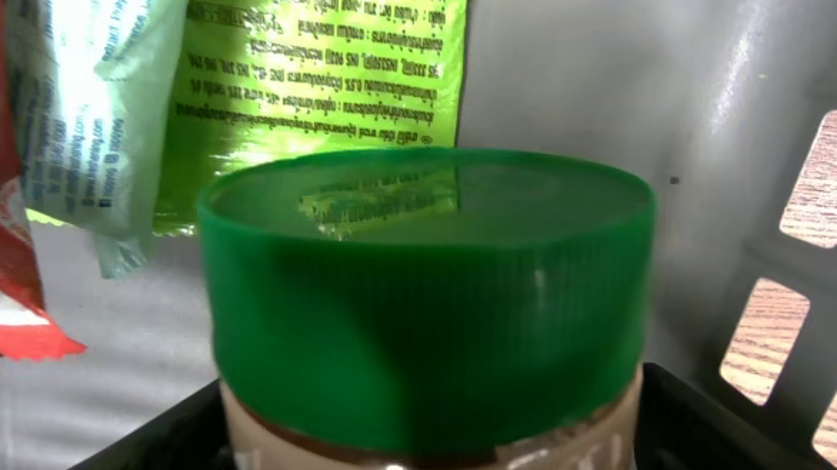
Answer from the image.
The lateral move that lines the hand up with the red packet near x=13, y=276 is 6 centimeters left.
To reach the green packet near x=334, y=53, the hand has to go left.
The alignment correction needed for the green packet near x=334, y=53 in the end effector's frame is 2 centimeters left and 6 centimeters up.
